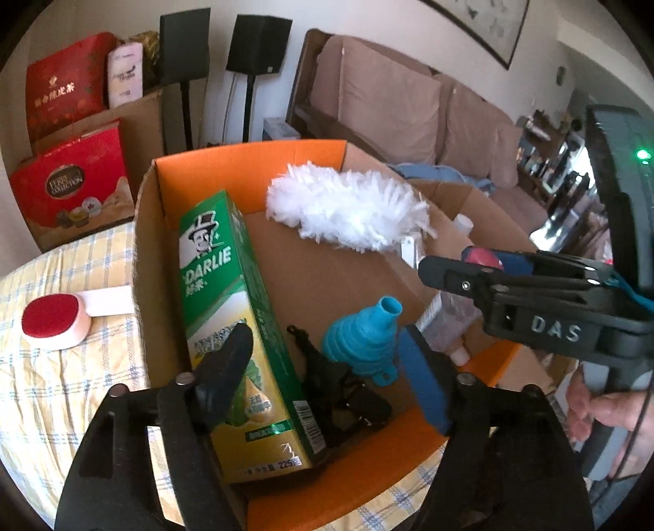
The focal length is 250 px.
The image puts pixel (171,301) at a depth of 17.7 cm.
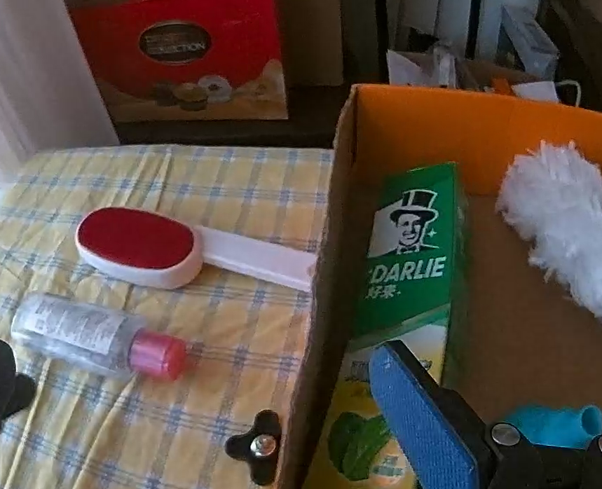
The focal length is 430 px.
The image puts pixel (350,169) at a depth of 31.1 cm.
